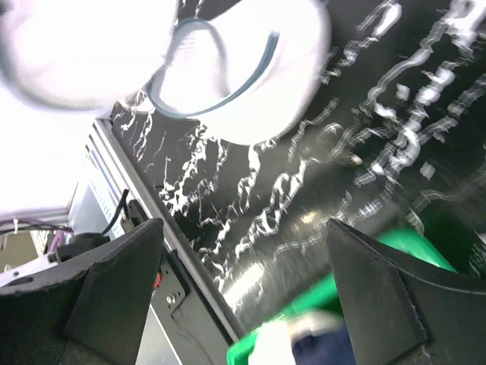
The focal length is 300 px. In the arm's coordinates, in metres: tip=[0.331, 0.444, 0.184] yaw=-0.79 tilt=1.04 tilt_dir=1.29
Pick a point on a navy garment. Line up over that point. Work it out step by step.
Navy garment: at (328, 349)
Where the gripper would land: (360, 202)
Offset right in the picture ≈ 0.006 m (as if seen from straight overhead; perspective puts the point's pixel left of the landing spot)
Offset up in the picture ≈ -0.100 m
Picture right, in the arm's axes = (cos(yaw), sin(yaw)) = (cos(-0.79), sin(-0.79)) = (0.704, -0.710)
Picture up, in the arm's axes = (-sin(yaw), cos(yaw)) = (0.710, 0.704)
Move = offset right × picture right + offset up × picture up = 0.006 × (0.704, -0.710) + (-0.100) × (0.710, 0.704) = (-0.067, -0.075) m
Goal = tip + move = (0.331, 0.444) + (-0.067, -0.075) = (0.264, 0.369) m
Length of the move = √((-0.067)² + (-0.075)²) = 0.101 m
Lined up before the move (within 0.02 m)? 0.101 ≥ 0.02, so no
